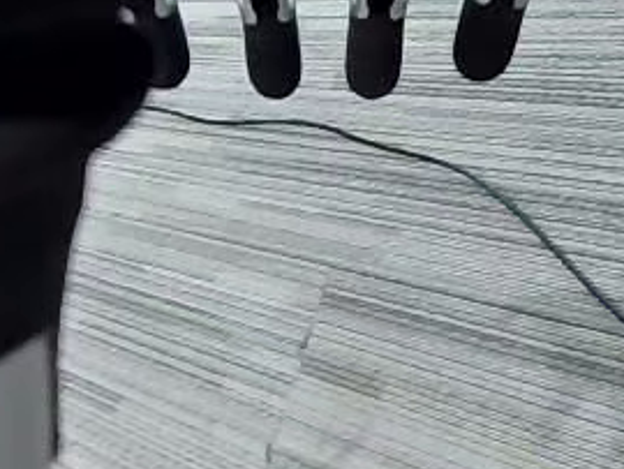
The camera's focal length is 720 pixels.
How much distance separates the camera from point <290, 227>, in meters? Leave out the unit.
0.711
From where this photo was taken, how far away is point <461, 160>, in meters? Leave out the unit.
0.637
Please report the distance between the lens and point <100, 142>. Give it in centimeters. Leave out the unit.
6.8
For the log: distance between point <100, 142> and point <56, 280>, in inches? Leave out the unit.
0.6
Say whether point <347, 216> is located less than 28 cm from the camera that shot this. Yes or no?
no
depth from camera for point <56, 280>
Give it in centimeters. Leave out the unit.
7.2
